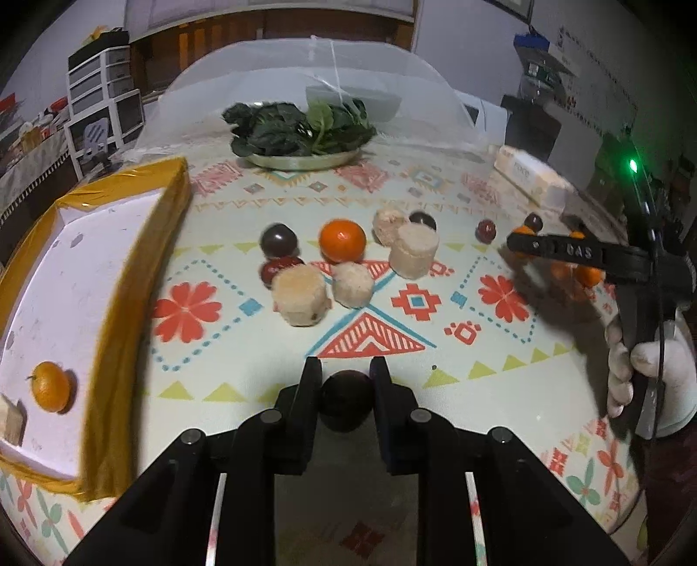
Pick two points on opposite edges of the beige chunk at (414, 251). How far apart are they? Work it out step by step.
Real span ≈ 3.1 cm
Opposite edges: (393, 244), (433, 258)
Apparent span = √((433 - 393)² + (258 - 244)²) = 42 px
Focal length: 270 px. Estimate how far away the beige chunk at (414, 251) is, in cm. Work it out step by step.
Depth = focal length × real span / apparent span = 270 × 3.1 / 42 = 19.9 cm
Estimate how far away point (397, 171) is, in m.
0.335
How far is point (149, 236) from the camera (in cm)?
15.4
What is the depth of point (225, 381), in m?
0.133
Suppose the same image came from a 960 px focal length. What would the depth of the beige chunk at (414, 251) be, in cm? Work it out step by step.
Depth = focal length × real span / apparent span = 960 × 3.1 / 42 = 70.9 cm
